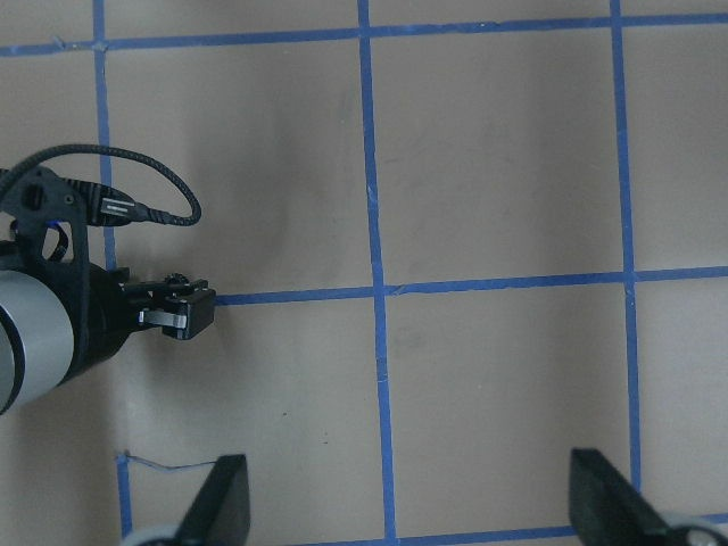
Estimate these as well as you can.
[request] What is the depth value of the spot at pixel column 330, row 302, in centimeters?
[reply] 49.4 cm
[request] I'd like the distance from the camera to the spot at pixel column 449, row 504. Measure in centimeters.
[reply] 50.2 cm
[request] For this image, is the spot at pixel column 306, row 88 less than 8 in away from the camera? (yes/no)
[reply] No
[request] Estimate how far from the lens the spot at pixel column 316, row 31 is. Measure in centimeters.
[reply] 48.7 cm
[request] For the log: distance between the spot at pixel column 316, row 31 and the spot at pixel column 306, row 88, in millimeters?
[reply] 53 mm
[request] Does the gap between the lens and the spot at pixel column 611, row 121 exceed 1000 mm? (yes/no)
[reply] No
